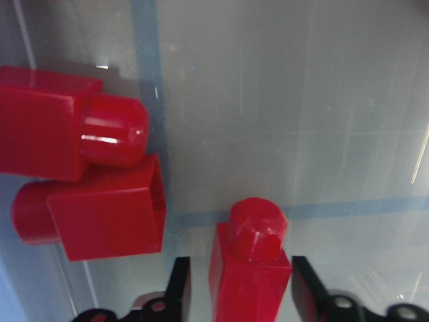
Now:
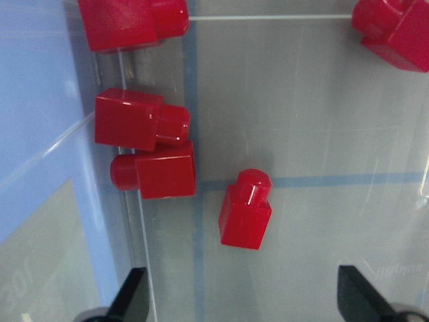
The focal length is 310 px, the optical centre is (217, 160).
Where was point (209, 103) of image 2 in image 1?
[184, 92]
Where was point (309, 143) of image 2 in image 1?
[344, 154]
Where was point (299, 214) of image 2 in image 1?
[324, 254]
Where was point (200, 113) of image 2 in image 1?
[169, 108]
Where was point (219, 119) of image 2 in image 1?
[202, 118]
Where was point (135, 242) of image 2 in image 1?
[80, 302]
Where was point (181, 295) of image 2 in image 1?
out of view
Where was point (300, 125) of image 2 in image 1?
[332, 125]
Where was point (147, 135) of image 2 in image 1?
[63, 153]
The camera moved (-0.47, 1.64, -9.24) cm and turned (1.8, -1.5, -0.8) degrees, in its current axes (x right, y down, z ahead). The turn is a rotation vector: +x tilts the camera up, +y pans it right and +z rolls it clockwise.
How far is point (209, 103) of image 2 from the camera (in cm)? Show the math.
Same point in image 1: (184, 92)
Lens distortion: small
Without the rotation = (184, 92) rotated by (-1.8, 1.5, 0.8) degrees = (193, 102)
Disparity in x = 193 - 209 = -16 px
Pixels from centre = 193 - 217 = -24 px
Depth = (focal length × move right - pixels from centre × move ahead) / disparity = (310 × (-0.47) - (-24) × (-9.24)) / (-16) = (-145.7 - 221.76) / (-16) = -367.46 / (-16) = 23.0 cm
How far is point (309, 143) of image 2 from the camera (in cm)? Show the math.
Same point in image 1: (344, 154)
Lens distortion: small
Without the rotation = (344, 154) rotated by (-1.8, 1.5, 0.8) degrees = (354, 166)
Disparity in x = 354 - 309 = 45 px
Pixels from centre = 354 - 217 = 137 px
Depth = (focal length × move right - pixels from centre × move ahead) / disparity = (310 × (-0.47) - 137 × (-9.24)) / 45 = (-145.7 - (-1265.88)) / 45 = 1120.18 / 45 = 24.9 cm
